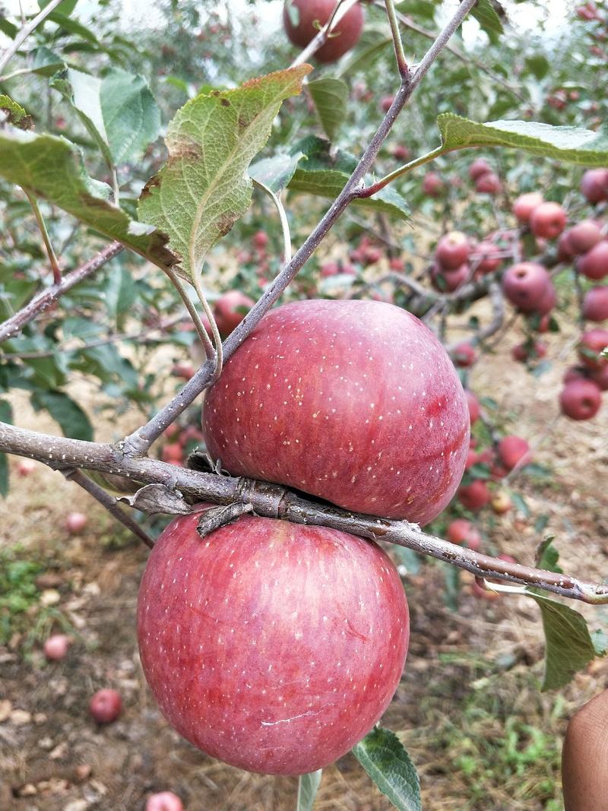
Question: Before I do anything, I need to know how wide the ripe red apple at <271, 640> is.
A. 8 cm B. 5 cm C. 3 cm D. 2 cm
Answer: A

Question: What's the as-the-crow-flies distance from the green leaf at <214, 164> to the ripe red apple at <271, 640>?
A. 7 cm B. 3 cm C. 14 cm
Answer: C

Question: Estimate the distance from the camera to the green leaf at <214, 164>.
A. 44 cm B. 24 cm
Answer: B

